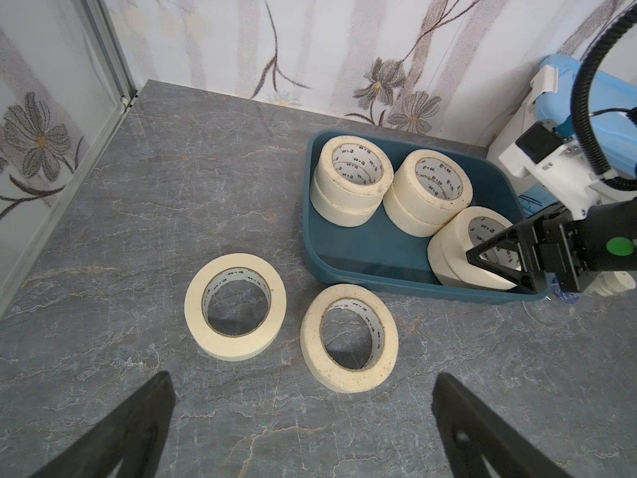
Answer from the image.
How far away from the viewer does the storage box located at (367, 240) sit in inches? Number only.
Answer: 17.0
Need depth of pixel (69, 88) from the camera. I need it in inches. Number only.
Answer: 15.4
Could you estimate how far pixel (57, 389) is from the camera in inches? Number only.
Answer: 10.1
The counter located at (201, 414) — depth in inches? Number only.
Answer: 10.9
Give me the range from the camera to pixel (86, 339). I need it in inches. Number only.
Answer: 11.1
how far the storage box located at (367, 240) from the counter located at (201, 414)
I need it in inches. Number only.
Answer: 12.1
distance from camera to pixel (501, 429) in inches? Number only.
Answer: 2.8
